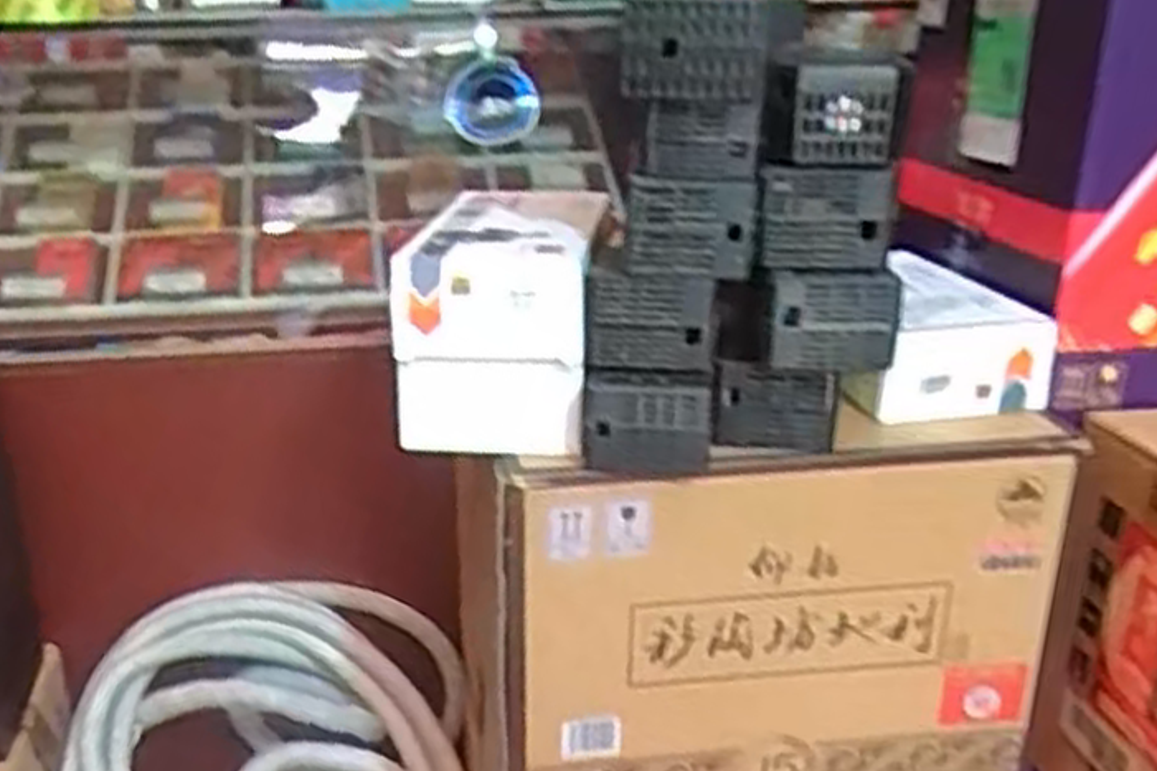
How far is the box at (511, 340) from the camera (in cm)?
83.1
